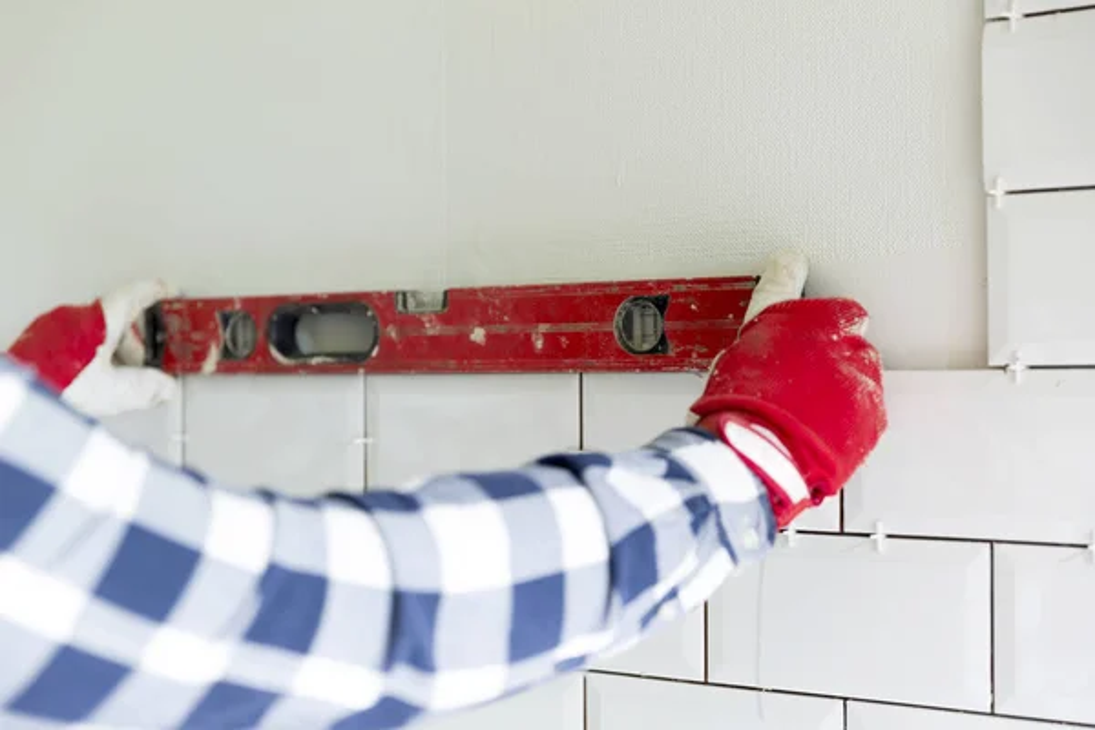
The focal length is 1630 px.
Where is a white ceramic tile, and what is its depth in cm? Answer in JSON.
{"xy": [858, 623], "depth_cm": 110.2}
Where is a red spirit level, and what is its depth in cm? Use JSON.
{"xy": [457, 331], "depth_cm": 121.8}
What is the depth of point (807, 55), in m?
1.124
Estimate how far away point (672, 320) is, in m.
1.137
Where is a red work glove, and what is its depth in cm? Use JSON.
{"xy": [798, 400], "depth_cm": 99.8}
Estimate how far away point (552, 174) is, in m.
1.209
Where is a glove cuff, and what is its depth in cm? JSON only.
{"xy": [765, 462], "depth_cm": 95.1}
